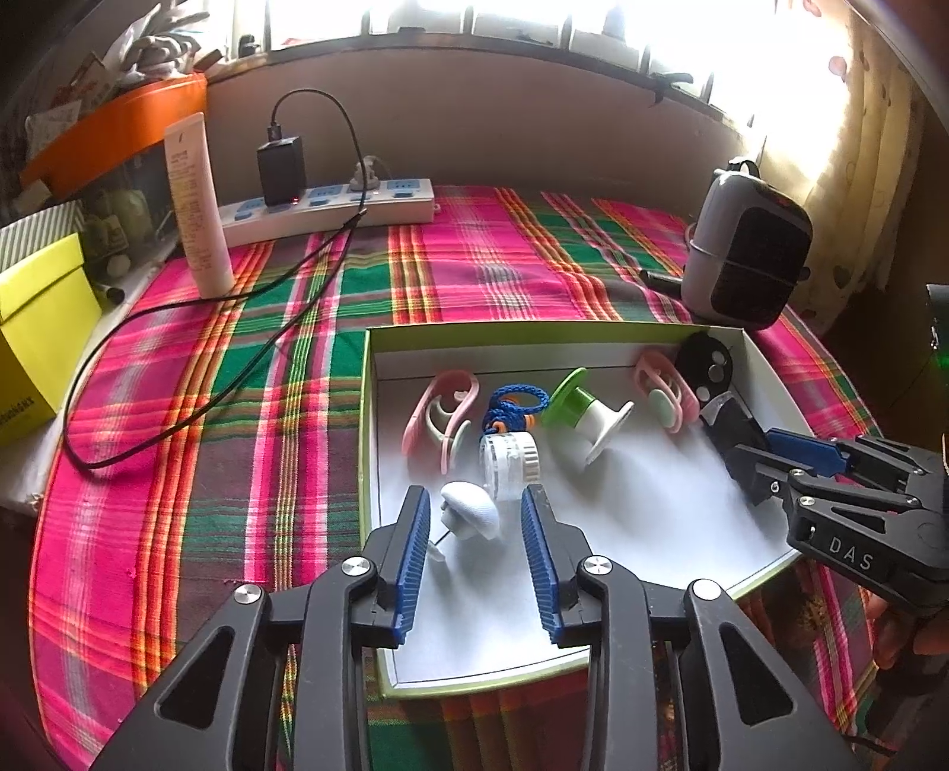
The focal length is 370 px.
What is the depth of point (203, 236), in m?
0.189
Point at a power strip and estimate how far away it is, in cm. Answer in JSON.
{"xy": [333, 208], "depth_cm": 28.5}
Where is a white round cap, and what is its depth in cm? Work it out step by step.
Location: (508, 457)
Opposite edges: (506, 433), (515, 500)
Size in pixels = √((515 - 506)² + (500 - 433)²) = 68 px
True size ≈ 2.6 cm
Distance = focal length · true size / size in pixels = 370 · 2.6 / 68 = 14.1 cm
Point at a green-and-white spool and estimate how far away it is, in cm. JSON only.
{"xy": [585, 410], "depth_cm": 15.4}
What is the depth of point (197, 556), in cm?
11.6
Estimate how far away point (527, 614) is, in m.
0.121
